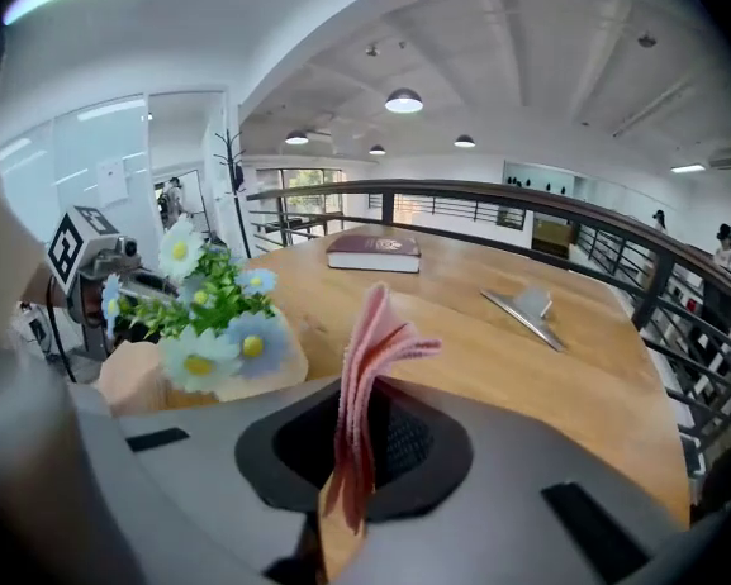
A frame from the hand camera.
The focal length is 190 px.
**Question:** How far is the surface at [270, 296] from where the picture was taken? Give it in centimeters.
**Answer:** 35cm.

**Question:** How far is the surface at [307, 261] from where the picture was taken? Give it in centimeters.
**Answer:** 49cm.

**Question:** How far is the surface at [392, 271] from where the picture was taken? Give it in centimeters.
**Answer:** 44cm.

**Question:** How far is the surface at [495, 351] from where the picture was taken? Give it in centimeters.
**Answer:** 23cm.

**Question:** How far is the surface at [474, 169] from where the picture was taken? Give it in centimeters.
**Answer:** 446cm.

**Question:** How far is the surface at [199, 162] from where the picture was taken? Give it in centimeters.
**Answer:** 268cm.

